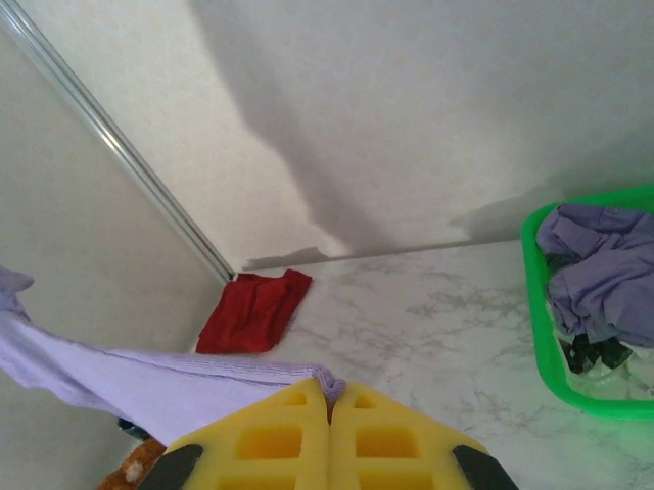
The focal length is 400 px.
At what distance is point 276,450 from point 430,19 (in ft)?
2.112

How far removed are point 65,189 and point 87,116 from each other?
0.589 feet

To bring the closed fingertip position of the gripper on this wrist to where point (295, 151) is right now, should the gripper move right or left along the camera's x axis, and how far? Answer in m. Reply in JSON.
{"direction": "left", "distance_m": 0.064}

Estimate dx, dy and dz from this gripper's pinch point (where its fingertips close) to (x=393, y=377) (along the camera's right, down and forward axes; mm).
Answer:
(116, 188, 606)

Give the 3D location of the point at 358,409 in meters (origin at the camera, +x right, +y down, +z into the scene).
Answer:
(0.006, 0.031, 0.076)

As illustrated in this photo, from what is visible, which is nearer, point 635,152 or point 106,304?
point 635,152

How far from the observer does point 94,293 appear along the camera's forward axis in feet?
2.883

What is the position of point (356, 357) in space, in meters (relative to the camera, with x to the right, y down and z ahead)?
(0.056, 0.209, 0.767)

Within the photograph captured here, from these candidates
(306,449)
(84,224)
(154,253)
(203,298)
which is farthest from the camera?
(203,298)

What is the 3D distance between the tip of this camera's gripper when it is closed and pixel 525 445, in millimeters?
563

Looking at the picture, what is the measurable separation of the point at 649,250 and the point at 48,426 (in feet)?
3.510

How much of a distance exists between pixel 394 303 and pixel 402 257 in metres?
0.133

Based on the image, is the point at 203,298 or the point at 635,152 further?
the point at 203,298

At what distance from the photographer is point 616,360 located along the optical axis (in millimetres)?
516

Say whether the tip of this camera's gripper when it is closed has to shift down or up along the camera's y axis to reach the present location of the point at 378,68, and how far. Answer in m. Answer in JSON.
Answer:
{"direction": "up", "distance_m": 0.327}

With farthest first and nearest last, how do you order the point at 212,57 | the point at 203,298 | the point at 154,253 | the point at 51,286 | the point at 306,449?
1. the point at 203,298
2. the point at 154,253
3. the point at 51,286
4. the point at 212,57
5. the point at 306,449

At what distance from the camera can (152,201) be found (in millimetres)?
1037

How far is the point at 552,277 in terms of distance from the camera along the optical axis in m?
0.635

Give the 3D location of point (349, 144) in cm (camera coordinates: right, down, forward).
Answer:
(4.4, -19.9, 76.9)

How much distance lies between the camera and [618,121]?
606mm

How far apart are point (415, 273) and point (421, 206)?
142 millimetres

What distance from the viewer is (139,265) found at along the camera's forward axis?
985 millimetres

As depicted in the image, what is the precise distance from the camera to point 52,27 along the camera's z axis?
2.603 ft

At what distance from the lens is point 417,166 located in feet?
2.507

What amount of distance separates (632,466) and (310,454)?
593 millimetres

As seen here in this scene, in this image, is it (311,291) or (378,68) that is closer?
(378,68)

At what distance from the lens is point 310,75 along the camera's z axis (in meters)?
0.690
